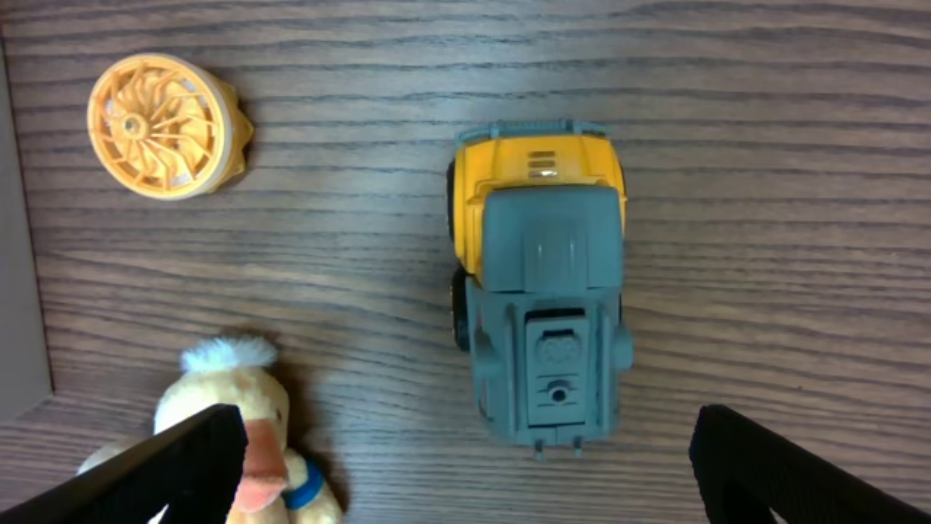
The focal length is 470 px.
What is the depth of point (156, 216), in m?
0.201
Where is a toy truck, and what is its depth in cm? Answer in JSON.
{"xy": [534, 175], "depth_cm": 14.6}
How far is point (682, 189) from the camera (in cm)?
19.2
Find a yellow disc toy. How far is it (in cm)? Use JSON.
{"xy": [169, 128], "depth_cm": 17.0}
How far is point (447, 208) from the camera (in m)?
0.197
